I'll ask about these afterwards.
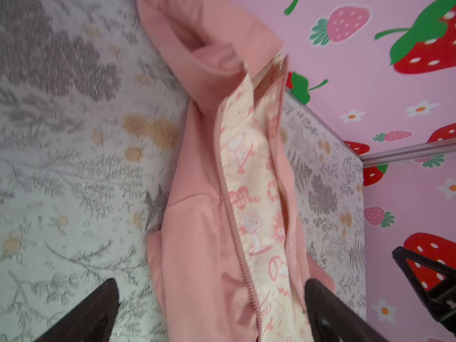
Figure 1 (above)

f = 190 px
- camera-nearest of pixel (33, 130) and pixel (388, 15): Pixel (33, 130)
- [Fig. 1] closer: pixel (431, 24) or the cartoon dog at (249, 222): The cartoon dog at (249, 222)
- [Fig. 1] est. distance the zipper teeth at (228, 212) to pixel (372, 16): 42 cm
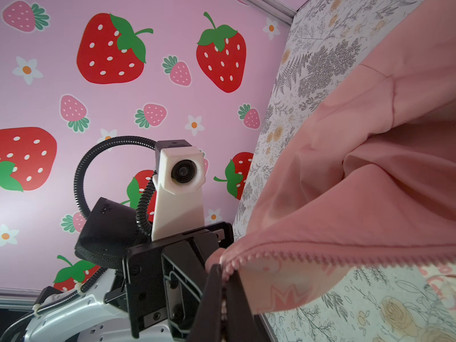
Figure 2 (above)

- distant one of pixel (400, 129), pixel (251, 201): Pixel (251, 201)
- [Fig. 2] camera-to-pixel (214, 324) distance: 6 cm
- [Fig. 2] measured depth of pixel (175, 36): 57 cm
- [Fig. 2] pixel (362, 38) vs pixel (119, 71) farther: Pixel (119, 71)
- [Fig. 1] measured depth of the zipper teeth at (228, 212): 27 cm
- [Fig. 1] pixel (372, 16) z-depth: 38 cm
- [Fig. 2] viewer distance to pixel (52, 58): 50 cm
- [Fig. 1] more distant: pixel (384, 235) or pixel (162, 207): Pixel (384, 235)
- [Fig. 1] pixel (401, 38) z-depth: 41 cm
